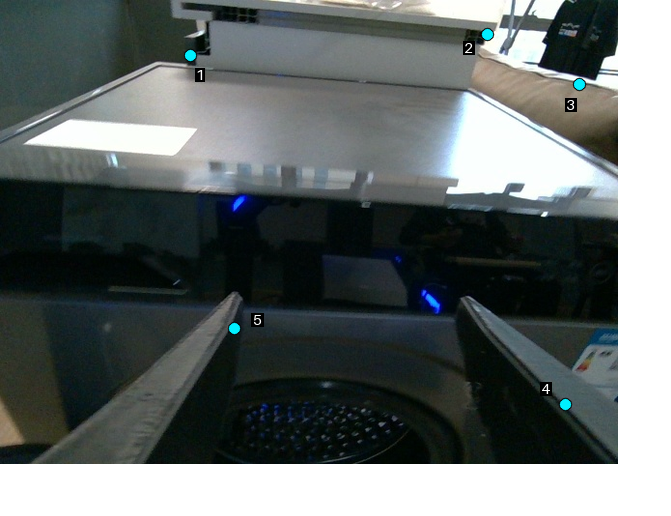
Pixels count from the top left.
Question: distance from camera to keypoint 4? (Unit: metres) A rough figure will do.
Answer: 0.06 m from the camera.

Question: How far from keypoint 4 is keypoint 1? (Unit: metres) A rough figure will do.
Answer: It comes to 0.77 m.

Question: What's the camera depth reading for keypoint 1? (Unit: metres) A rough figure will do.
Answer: 0.70 m.

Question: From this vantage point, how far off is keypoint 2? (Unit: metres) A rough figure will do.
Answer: It's about 0.67 m away.

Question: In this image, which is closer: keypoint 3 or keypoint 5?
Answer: Keypoint 5 is closer to the camera.

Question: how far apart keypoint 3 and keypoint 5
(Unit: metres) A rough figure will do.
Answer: Somewhere around 0.89 m.

